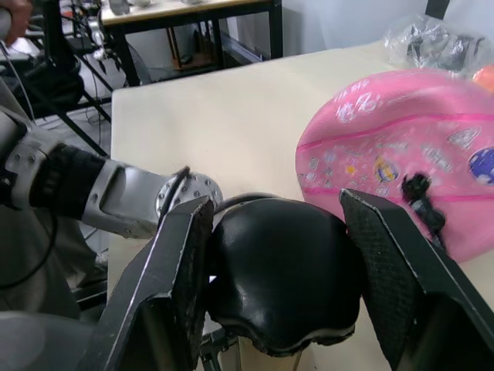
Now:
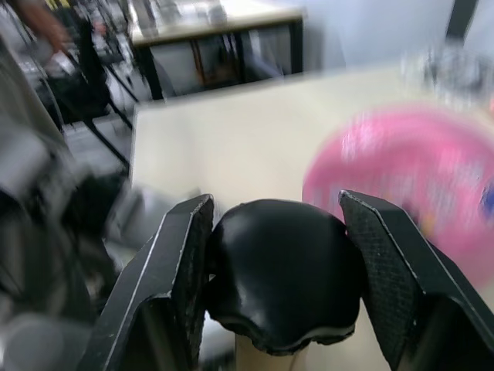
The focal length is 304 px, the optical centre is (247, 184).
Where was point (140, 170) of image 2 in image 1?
[118, 151]
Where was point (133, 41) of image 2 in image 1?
[103, 19]
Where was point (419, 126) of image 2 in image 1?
[421, 84]
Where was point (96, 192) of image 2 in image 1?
[69, 166]
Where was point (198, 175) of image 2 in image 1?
[181, 154]
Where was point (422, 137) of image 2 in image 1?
[426, 95]
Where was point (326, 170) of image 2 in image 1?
[323, 135]
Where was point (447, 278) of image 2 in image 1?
on the gripper
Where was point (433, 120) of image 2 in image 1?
[435, 78]
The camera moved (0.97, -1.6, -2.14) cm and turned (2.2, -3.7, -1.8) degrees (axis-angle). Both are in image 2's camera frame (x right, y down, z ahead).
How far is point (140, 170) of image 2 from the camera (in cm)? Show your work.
Same point in image 1: (118, 151)
Lens distortion: small
With the camera's turn undone = (118, 151) rotated by (-2.2, 3.7, 1.8) degrees = (142, 160)
Disparity in y = 160 - 170 = -10 px
Pixels from centre = 160 - 184 = -24 px
Depth = (focal length * move down - pixels from centre * move ahead) / disparity = (304 * (-1.6) - (-24) * (-2.14)) / (-10) = (-486.4 - 51.36) / (-10) = -537.76 / (-10) = 53.8 cm
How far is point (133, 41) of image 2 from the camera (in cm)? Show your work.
Same point in image 1: (103, 19)
Lens distortion: small
With the camera's turn undone = (103, 19) rotated by (-2.2, 3.7, 1.8) degrees = (134, 34)
Disparity in y = 34 - 41 = -7 px, too small to triangulate
Depth by eye ~ 130.4 cm
